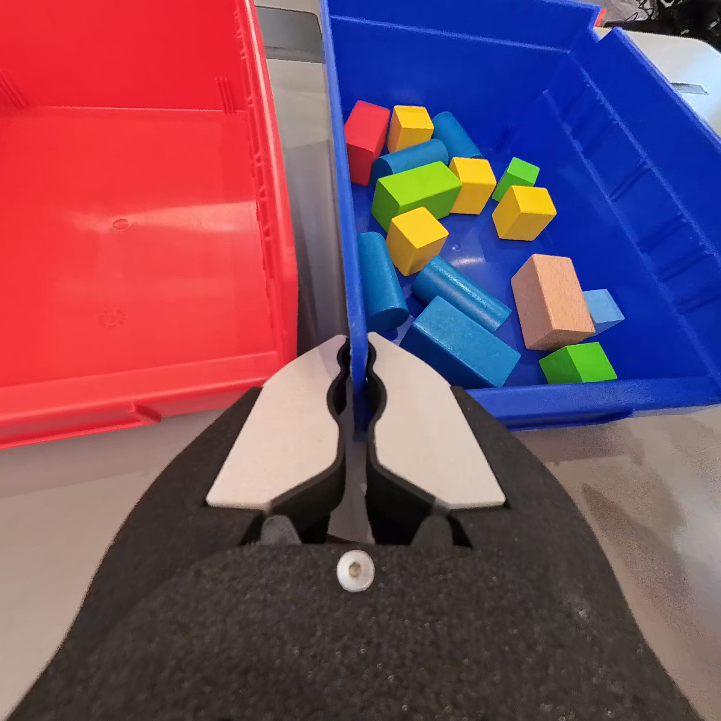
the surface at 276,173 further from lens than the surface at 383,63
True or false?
false
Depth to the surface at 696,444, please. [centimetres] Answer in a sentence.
It's 20.3 cm away.
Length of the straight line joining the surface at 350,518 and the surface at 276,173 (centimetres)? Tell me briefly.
Somewhere around 15.9 cm.
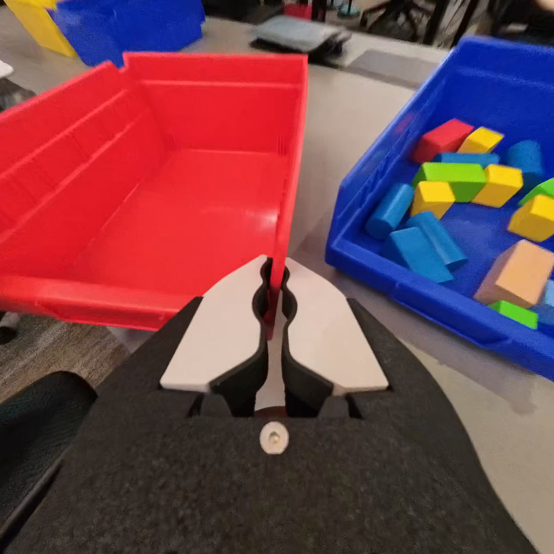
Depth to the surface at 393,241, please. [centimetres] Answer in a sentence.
It's 22.2 cm away.
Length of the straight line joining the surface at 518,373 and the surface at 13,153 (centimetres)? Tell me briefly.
Somewhere around 42.5 cm.
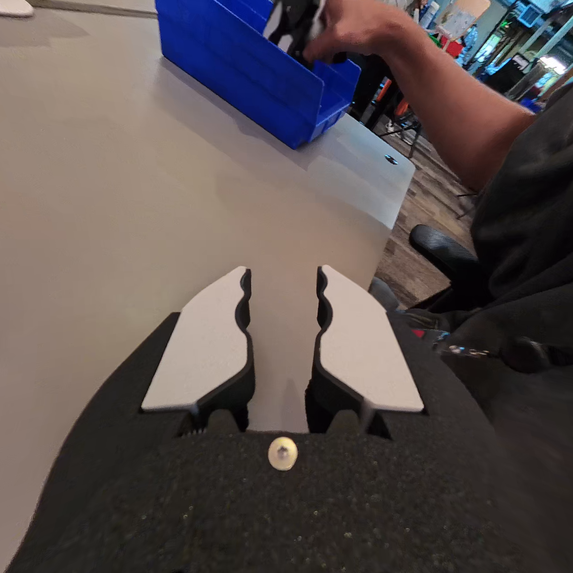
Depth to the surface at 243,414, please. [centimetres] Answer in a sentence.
It's 17.4 cm away.
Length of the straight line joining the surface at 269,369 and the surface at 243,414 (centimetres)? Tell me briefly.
Somewhere around 3.9 cm.
